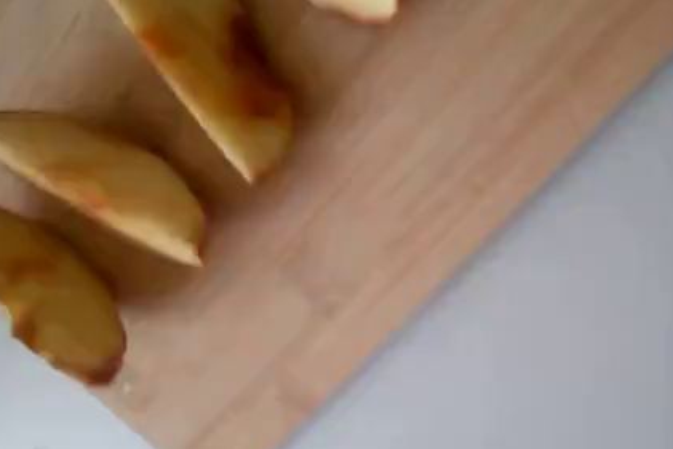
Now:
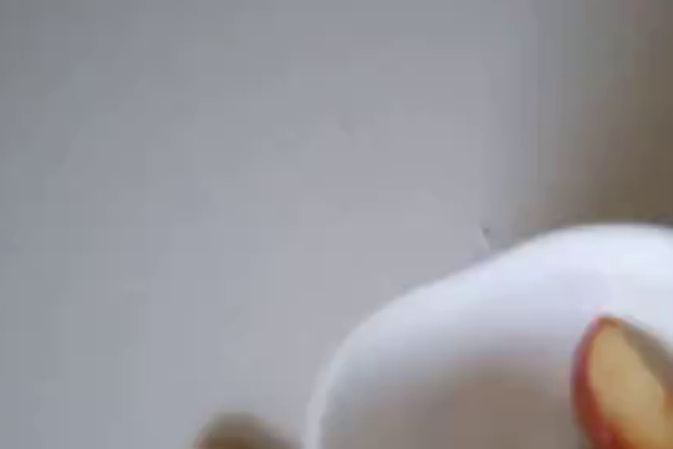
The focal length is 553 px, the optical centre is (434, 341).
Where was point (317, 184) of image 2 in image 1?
out of view
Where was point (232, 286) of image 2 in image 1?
out of view
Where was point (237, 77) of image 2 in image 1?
out of view
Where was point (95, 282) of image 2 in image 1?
out of view
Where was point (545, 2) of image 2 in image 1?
out of view
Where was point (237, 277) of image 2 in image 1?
out of view
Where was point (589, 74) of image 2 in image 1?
out of view
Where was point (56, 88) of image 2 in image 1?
out of view
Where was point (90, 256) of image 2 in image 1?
out of view
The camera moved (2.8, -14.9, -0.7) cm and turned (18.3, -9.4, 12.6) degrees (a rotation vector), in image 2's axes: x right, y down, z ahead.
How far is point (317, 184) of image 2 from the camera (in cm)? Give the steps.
Match in image 1: out of view, so can't triangulate
Depth by eye ≈ 20.7 cm
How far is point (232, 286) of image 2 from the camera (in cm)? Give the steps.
Match in image 1: out of view, so can't triangulate
Depth by eye ≈ 22.1 cm
